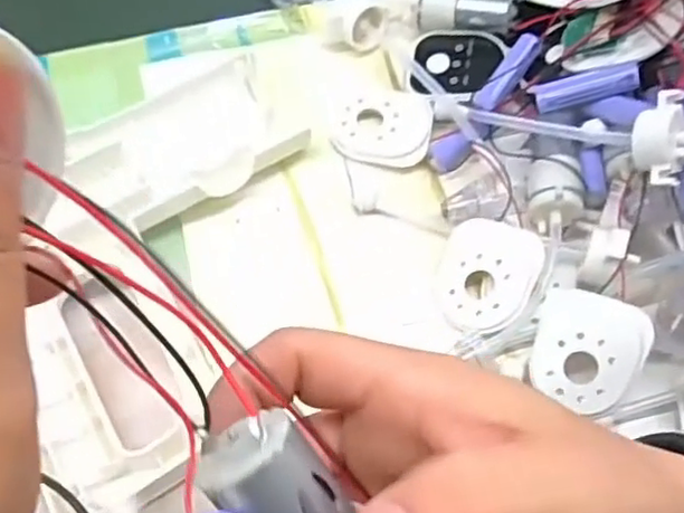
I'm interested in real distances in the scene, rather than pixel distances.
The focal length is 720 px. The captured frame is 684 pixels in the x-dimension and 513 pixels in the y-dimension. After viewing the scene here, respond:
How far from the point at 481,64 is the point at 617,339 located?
7.17 inches

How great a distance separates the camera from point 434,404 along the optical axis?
16.2cm

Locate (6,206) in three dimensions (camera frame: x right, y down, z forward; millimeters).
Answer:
(-48, -7, 103)

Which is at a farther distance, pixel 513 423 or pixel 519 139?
pixel 519 139

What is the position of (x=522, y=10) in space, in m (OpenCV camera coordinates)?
(0.107, -0.144, 0.447)

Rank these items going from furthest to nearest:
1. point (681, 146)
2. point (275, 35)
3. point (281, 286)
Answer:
point (275, 35) > point (281, 286) > point (681, 146)

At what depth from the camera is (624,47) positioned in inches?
14.98

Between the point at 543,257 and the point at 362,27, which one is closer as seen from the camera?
the point at 543,257

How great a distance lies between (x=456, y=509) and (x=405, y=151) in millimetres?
296

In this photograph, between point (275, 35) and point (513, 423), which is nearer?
point (513, 423)

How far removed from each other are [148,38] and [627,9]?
0.898 feet

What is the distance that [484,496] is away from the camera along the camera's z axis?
130 millimetres

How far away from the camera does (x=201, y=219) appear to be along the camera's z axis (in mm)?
393

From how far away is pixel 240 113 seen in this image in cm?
39.3

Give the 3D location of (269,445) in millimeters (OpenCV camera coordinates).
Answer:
(-15, 38, 141)

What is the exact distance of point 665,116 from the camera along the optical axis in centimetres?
32.7

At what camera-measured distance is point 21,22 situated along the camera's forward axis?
59.2cm

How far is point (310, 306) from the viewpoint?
367 millimetres

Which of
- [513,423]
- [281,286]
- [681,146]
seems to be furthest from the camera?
[281,286]

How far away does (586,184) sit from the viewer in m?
0.380

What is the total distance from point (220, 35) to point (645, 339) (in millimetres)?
300

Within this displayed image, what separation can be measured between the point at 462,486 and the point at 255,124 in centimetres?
29.2
